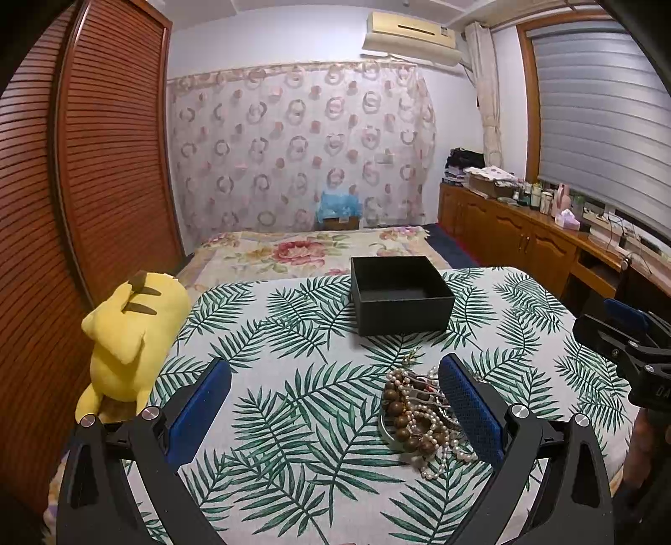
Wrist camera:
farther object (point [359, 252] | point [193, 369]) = Point [359, 252].
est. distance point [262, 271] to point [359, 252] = 0.49 m.
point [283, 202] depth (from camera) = 2.08 m.
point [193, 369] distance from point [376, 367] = 0.23 m.
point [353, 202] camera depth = 2.11 m.
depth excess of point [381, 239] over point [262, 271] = 0.31 m.
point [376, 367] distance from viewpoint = 0.29 m.
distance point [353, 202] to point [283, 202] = 0.59 m.
